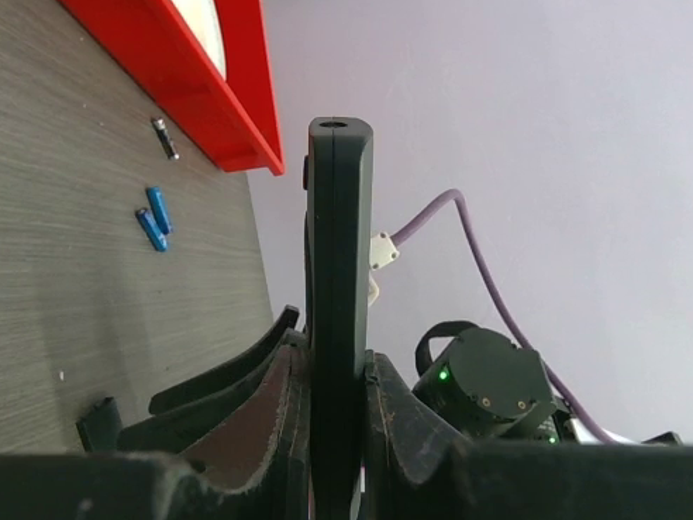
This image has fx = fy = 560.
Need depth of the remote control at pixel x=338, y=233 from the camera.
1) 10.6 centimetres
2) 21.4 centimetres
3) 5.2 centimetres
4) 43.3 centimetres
1
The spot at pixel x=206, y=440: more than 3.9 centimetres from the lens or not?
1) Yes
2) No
1
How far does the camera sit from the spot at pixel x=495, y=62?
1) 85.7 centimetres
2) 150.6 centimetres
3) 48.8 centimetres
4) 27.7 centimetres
1
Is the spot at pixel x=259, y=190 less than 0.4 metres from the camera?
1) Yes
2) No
2
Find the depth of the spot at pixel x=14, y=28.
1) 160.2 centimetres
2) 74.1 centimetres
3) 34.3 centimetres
3
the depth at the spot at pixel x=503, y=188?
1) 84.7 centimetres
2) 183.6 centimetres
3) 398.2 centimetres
1
